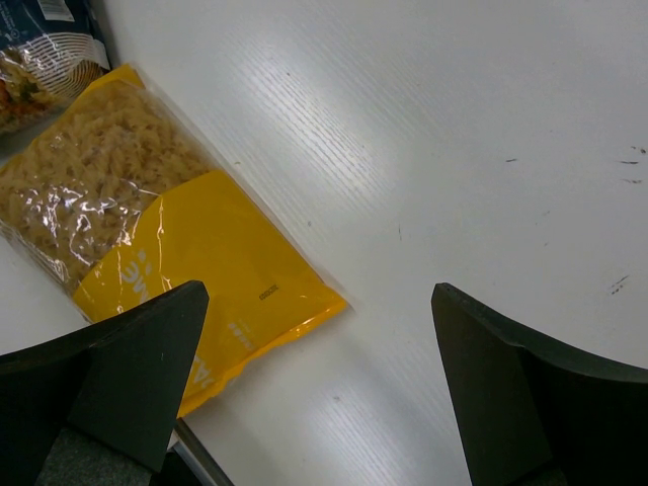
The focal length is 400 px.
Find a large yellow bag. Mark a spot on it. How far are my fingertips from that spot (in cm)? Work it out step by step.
Where the fingertips would meet: pixel (317, 291), depth ≈ 14.9 cm
Large yellow bag: pixel (115, 197), depth ≈ 29.3 cm
Forward = object depth - fingertip depth = 29.3 - 14.9 = 14.4 cm
Right of the fingertips ≈ -15.6 cm
Down from the fingertips ≈ -5.0 cm
Total distance = sqrt(forward^2 + right^2 + down^2) = sqrt(14.4^2 + (-15.6)^2 + (-5.0)^2) = 21.8 cm
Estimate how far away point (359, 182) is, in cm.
31.3
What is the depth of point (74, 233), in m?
0.292
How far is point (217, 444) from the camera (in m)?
0.333
